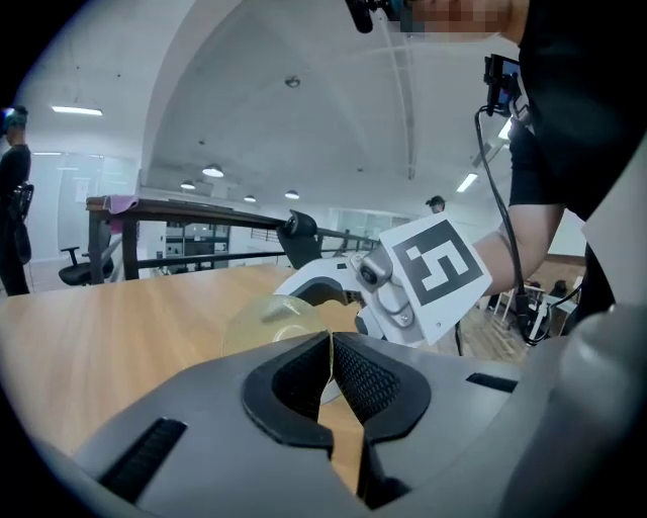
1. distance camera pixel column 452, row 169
3.21 m
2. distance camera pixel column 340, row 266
0.16 m
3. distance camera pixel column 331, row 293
0.17 m
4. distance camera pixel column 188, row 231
5.07 m
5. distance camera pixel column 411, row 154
3.16 m
